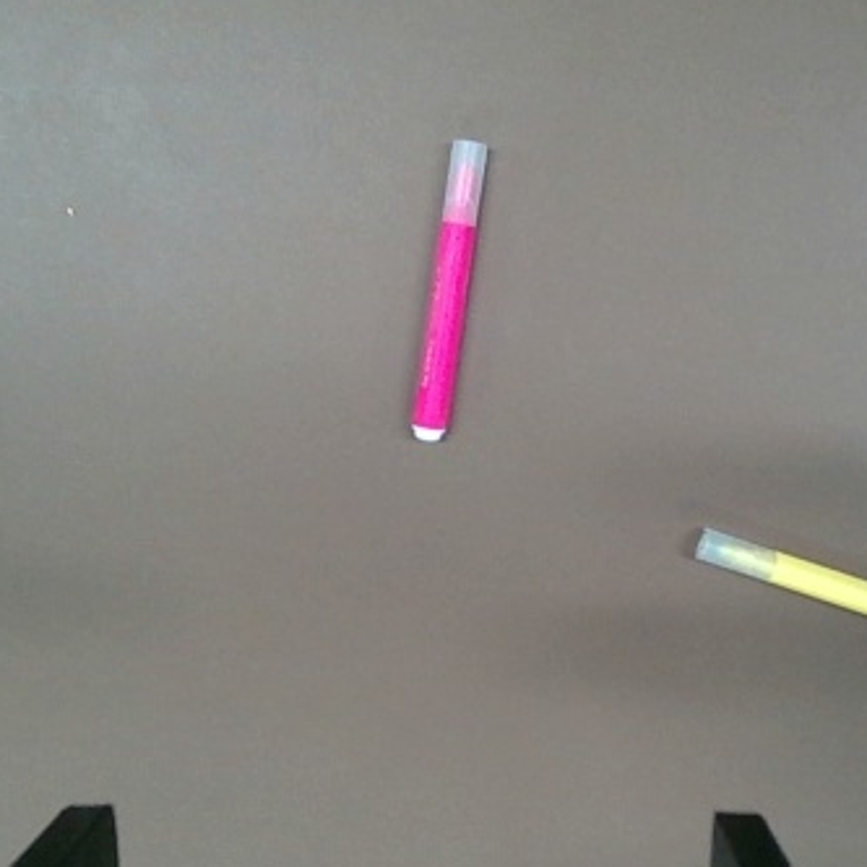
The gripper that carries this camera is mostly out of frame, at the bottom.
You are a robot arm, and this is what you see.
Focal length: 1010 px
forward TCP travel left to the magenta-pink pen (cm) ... 30.2
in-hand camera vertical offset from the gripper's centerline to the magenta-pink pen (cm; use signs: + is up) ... +12.6
